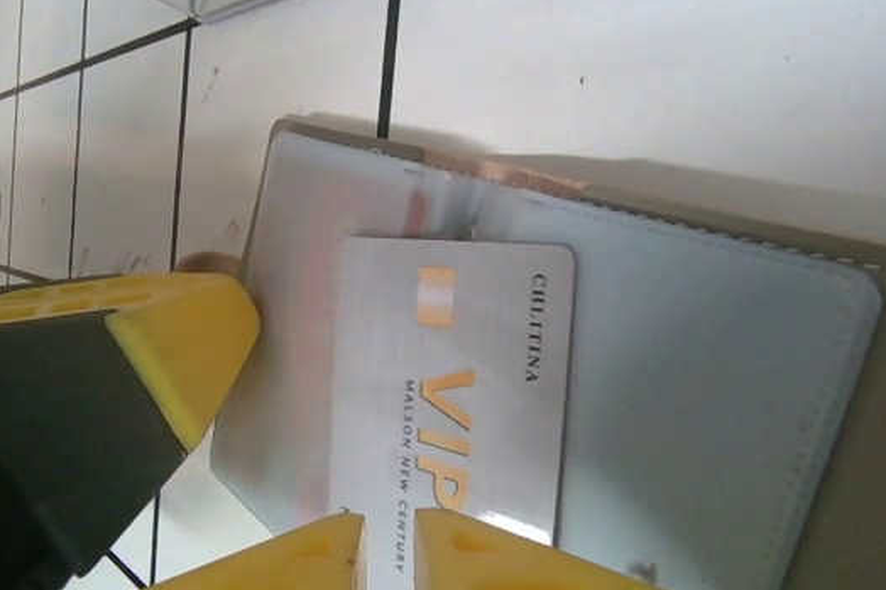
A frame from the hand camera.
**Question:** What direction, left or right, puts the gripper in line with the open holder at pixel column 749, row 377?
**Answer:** Right.

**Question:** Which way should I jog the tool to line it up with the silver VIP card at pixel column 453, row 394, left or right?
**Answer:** Right.

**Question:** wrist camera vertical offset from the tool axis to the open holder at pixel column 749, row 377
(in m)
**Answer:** 0.024 m up.

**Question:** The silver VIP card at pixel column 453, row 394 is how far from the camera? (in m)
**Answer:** 0.124 m.

